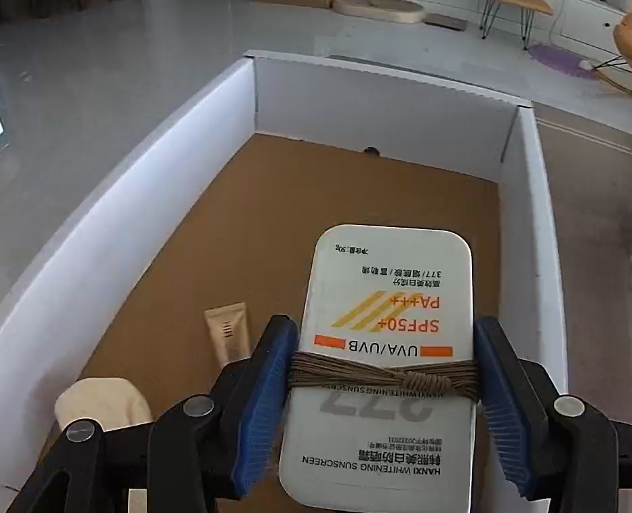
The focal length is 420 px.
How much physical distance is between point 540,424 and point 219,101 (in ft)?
1.30

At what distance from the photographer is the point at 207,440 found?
0.08 meters

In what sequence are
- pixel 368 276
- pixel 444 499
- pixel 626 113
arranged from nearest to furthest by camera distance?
pixel 444 499, pixel 368 276, pixel 626 113

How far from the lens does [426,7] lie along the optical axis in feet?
8.07

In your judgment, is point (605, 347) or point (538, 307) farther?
point (605, 347)

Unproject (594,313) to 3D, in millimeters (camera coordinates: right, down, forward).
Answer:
(254, 59, 322)

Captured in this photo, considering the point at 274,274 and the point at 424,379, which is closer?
the point at 424,379

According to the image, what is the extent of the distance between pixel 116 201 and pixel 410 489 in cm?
27.7

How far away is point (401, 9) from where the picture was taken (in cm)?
232.4

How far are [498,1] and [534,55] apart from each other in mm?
413

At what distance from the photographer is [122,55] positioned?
7.147ft

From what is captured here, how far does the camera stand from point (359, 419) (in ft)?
0.34

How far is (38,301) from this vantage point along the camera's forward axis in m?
0.23

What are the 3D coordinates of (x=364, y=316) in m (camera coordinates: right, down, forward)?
(0.014, 0.017, 0.119)

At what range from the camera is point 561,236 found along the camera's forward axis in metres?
0.39

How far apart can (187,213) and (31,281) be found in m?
0.20

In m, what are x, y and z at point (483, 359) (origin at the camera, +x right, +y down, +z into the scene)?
(0.045, 0.029, 0.105)

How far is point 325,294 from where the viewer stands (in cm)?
12.6

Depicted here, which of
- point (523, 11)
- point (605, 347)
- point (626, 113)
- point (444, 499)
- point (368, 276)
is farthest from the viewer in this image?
point (523, 11)

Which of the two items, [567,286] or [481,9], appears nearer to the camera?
[567,286]

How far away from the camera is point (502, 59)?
196.5 centimetres

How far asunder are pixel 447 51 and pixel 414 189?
1.99 meters
